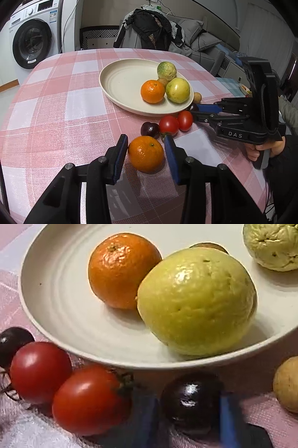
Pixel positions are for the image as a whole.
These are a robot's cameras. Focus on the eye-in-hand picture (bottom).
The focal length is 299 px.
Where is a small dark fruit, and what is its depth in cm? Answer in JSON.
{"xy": [192, 398], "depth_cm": 11.4}
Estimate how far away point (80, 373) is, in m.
0.117
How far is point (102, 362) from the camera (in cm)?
11.7
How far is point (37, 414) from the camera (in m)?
0.133
